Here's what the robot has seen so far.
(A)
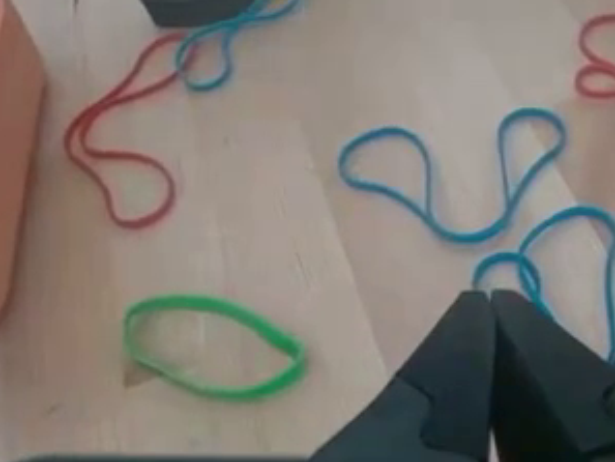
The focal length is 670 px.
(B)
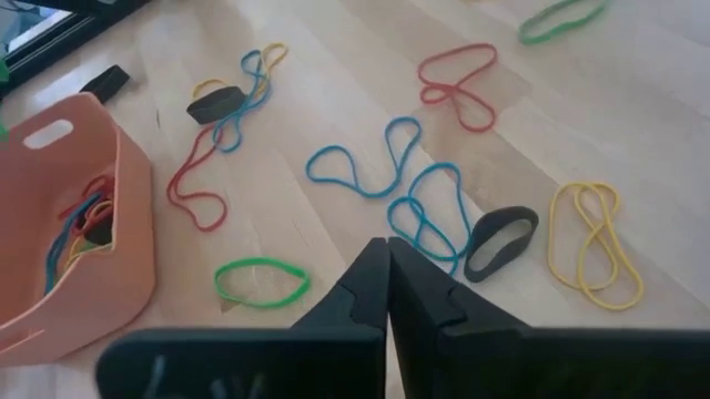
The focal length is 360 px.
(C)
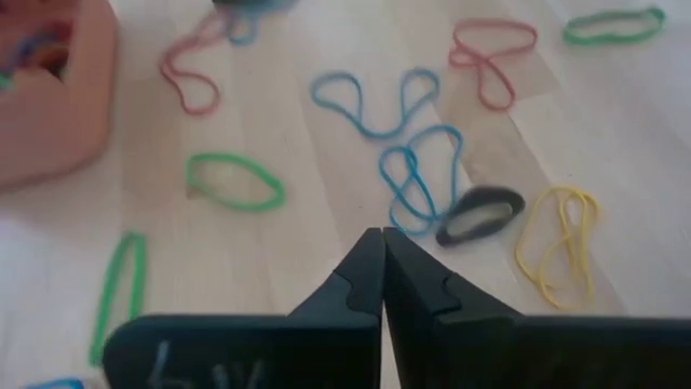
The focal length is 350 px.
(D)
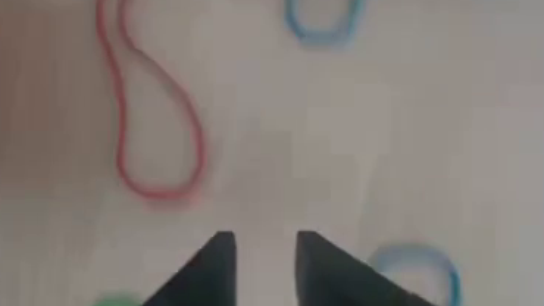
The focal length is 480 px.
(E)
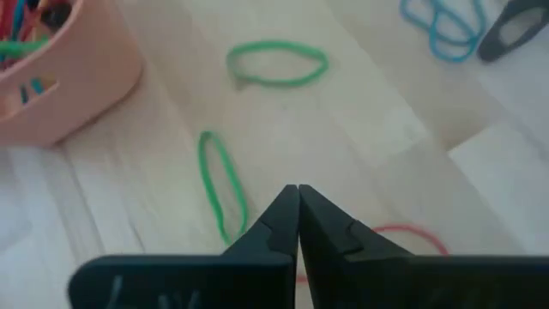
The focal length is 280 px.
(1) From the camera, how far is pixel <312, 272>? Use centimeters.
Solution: 8.7 centimeters
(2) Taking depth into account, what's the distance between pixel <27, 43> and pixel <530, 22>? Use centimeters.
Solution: 37.6 centimeters
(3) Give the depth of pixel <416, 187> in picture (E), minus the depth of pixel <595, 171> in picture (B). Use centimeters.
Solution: -4.7 centimeters
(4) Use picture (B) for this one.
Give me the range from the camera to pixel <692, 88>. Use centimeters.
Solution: 22.8 centimeters
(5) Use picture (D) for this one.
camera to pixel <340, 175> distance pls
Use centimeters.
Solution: 17.9 centimeters
